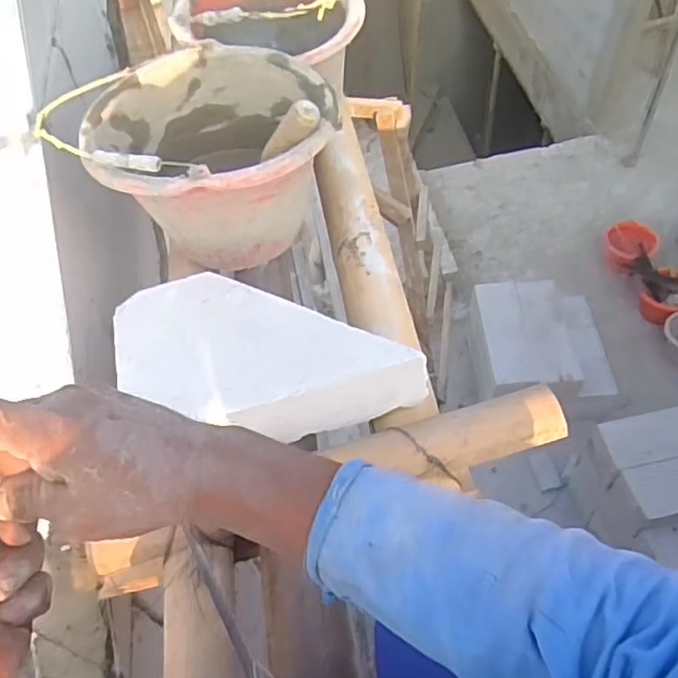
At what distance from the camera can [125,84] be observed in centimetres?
84.2

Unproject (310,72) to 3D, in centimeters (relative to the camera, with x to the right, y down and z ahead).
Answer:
(-3.6, -33.4, 81.2)

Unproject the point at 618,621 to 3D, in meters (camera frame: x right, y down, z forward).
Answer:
(0.112, 0.113, 0.260)

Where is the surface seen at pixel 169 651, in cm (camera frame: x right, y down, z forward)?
(-16.5, 30.4, 63.2)

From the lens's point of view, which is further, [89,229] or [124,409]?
[89,229]

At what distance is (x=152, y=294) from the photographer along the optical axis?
74.9 centimetres

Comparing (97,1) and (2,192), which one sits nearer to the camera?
(2,192)

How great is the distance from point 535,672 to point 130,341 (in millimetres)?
546

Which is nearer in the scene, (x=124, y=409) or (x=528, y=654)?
(x=528, y=654)

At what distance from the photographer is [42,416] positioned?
29.3 cm

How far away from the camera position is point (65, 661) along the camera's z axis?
0.76 metres

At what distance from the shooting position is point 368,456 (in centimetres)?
68.5

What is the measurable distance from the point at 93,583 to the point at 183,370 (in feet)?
0.99

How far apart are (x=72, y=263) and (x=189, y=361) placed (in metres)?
0.29

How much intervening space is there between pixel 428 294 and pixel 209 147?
1765mm

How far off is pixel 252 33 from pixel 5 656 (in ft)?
2.97

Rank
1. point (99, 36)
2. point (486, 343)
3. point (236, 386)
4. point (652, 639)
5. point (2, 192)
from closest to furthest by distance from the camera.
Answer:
point (652, 639), point (236, 386), point (2, 192), point (99, 36), point (486, 343)

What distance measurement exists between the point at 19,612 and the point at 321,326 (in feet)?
1.37

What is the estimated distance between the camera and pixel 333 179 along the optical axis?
96.7 cm

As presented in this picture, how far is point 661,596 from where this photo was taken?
0.858 ft

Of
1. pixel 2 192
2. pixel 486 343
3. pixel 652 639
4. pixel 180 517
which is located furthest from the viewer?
pixel 486 343

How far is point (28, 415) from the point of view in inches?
11.46

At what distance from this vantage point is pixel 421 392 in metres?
0.70
